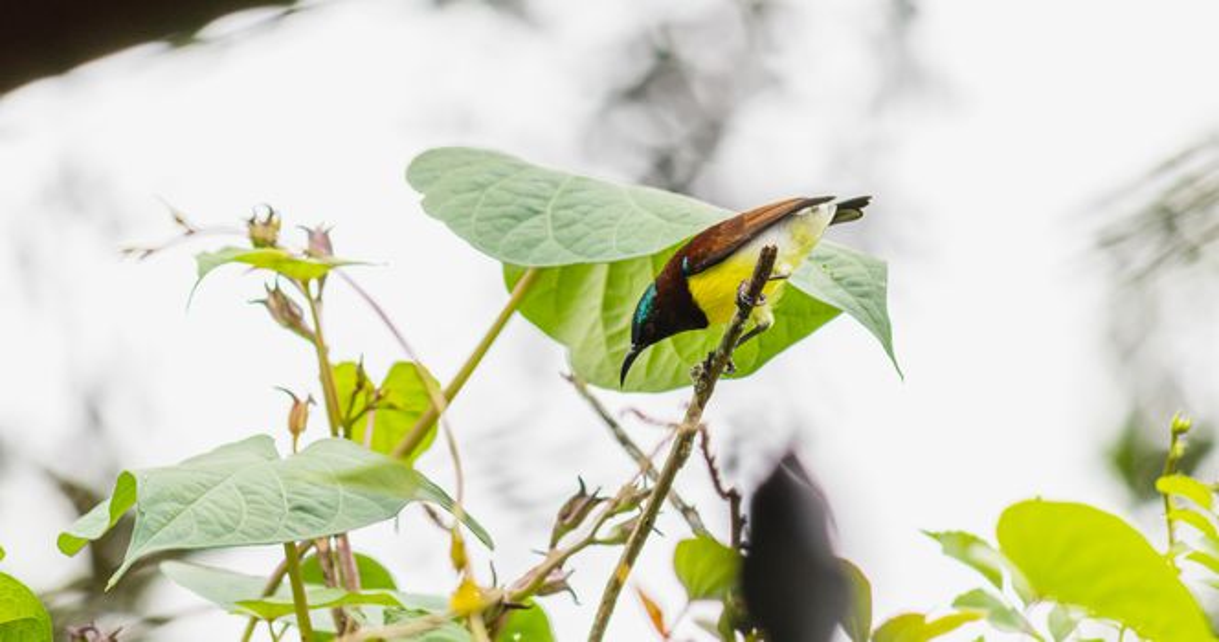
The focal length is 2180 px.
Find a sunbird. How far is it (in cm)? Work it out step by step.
Location: (731, 265)
Edges: (623, 360), (871, 197)
Size in pixels = sqrt((871 - 623)^2 + (360 - 197)^2) = 297 px
Physical size ≈ 9.8 cm
Distance from the camera = focal length * physical size / size in pixels = 2180 * 9.8 / 297 = 71.9 cm
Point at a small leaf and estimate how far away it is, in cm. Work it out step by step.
Location: (254, 498)
Edges: (59, 538), (437, 487)
Size in pixels = sqrt((437 - 59)^2 + (538 - 487)^2) = 381 px
Physical size ≈ 10.9 cm
Distance from the camera = focal length * physical size / size in pixels = 2180 * 10.9 / 381 = 62.4 cm
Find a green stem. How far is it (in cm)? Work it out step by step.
Location: (469, 365)
Edges: (399, 457), (538, 268)
Size in pixels = sqrt((538 - 399)^2 + (457 - 268)^2) = 235 px
Physical size ≈ 8.0 cm
Distance from the camera = focal length * physical size / size in pixels = 2180 * 8.0 / 235 = 74.2 cm
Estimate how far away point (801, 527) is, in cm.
49.7
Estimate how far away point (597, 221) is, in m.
0.73
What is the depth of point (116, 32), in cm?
112.8
